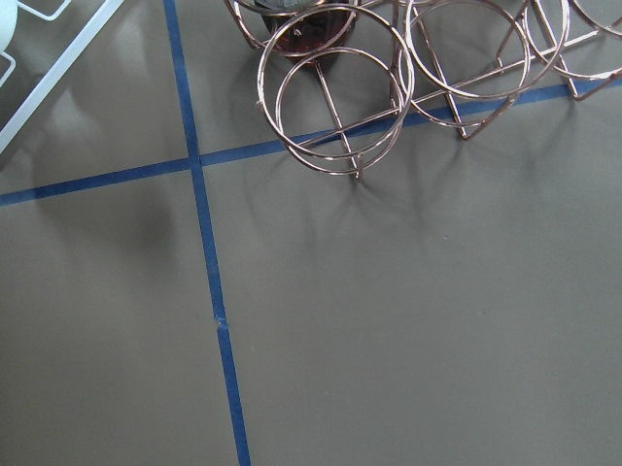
1. how far is it the point at (74, 255) to the point at (362, 229)
Answer in cm.
They're about 24.8 cm apart.
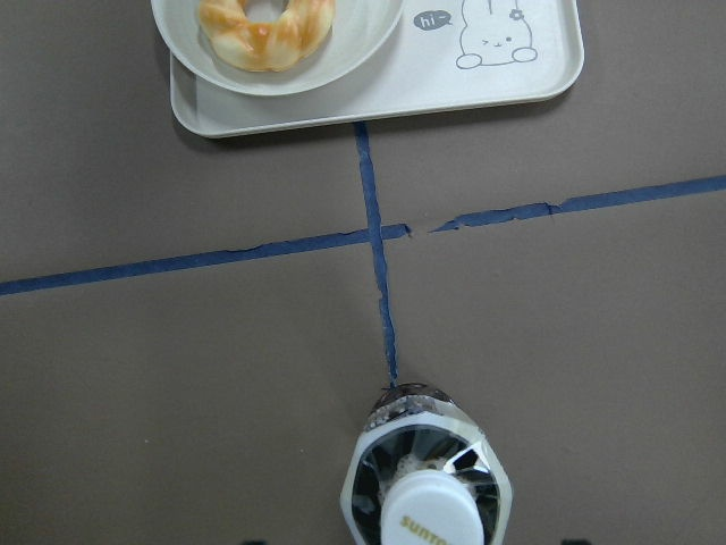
2. how far is it the point at (85, 266) to the point at (312, 55)
Answer in cm.
They're about 23.7 cm apart.
